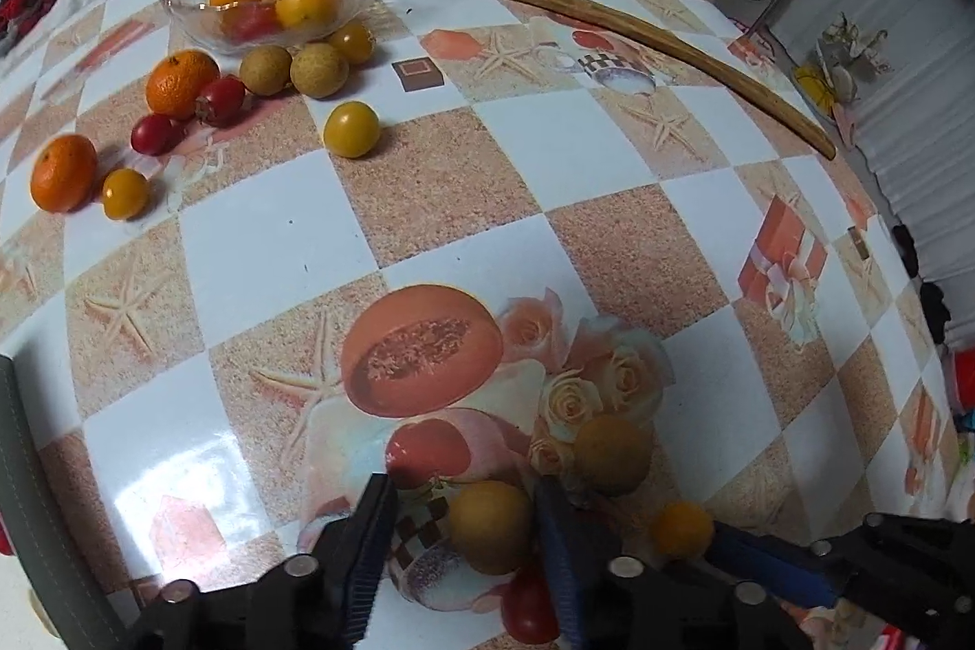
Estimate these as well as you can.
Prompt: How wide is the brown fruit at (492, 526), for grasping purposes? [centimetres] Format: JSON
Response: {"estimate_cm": 2.4}

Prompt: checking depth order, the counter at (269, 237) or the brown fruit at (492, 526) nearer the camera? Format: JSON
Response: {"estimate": "brown fruit"}

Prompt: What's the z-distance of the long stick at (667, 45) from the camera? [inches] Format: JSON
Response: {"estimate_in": 7.5}

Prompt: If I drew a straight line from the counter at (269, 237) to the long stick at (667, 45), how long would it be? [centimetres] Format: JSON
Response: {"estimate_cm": 26.6}

